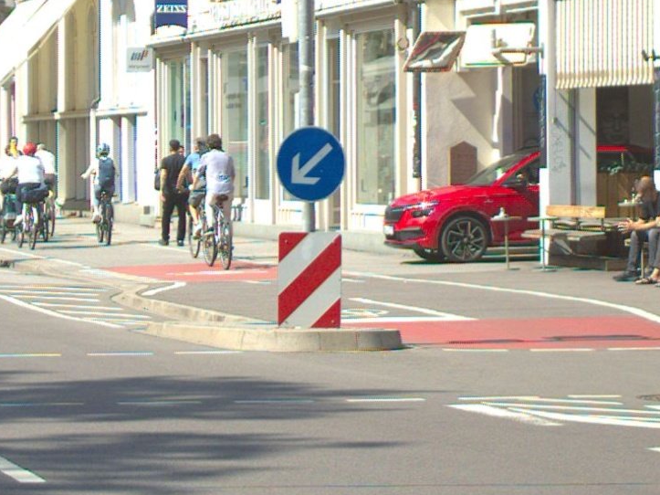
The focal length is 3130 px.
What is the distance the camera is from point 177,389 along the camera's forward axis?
1978cm

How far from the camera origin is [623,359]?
23.0m

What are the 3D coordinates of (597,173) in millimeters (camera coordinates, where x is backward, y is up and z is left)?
(-40457, 945, -3428)

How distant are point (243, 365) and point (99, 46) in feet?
163

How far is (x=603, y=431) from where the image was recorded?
1695 cm

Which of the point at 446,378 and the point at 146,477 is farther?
the point at 446,378

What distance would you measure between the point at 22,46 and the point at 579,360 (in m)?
51.3

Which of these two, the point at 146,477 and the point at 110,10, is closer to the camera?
the point at 146,477

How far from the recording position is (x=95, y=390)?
64.9ft

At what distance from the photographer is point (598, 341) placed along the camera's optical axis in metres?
25.3

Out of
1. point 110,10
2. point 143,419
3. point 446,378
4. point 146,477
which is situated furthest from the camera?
point 110,10

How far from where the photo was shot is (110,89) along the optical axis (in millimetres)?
69970

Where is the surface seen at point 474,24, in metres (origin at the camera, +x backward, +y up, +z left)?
(-44.27, 3.13, -2.04)

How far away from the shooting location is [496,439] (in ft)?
53.3

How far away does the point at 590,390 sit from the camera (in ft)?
65.5

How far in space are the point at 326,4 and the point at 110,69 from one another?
19.4 meters

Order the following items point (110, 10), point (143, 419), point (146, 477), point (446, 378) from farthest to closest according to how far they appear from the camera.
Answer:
point (110, 10) > point (446, 378) > point (143, 419) > point (146, 477)

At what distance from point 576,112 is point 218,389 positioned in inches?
823

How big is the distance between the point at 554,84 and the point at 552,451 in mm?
29183

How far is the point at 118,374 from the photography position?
2123cm

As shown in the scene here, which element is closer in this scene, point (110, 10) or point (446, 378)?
point (446, 378)

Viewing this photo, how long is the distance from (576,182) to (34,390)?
2139 cm

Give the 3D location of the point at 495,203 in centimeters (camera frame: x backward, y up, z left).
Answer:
(-4187, 59, -220)
